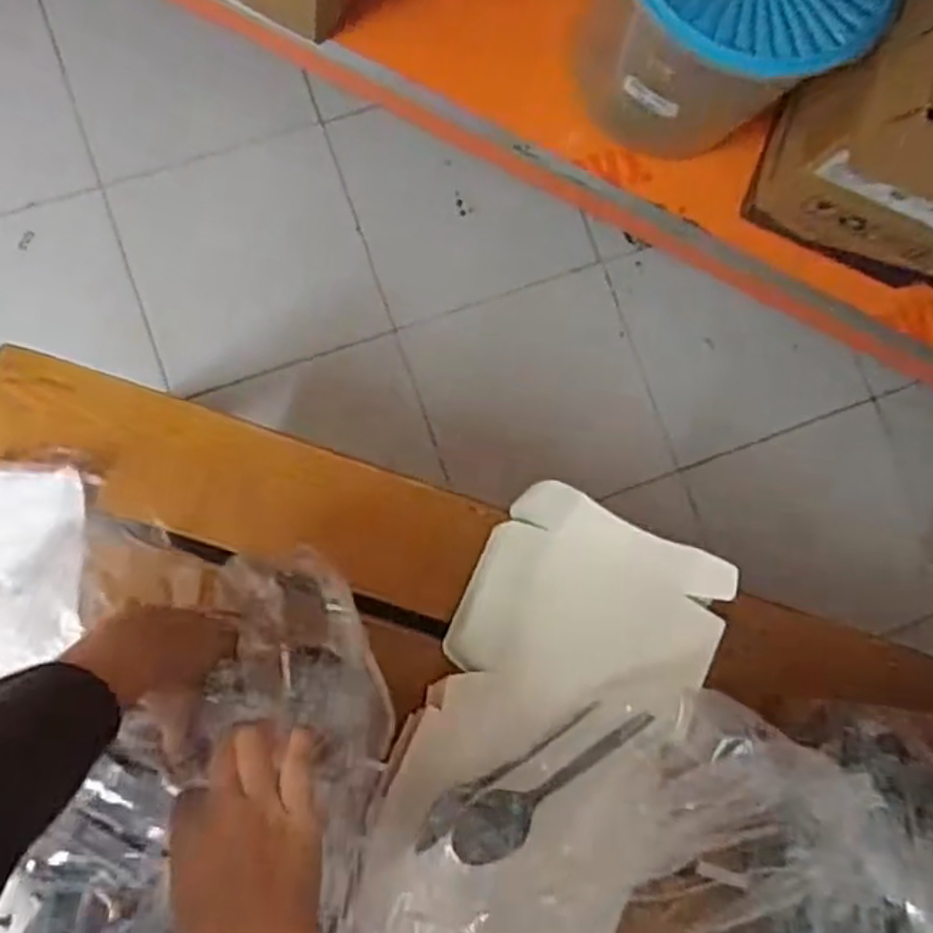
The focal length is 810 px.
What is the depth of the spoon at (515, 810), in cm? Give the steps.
Edges: (455, 855), (651, 715)
Real size across the line of sight: about 16.1 cm
Size in the image = sqrt((651 - 455)^2 + (855 - 715)^2) = 241 px
Distance = focal length * real size / size in the image = 810 * 16.1 / 241 = 54.1 cm
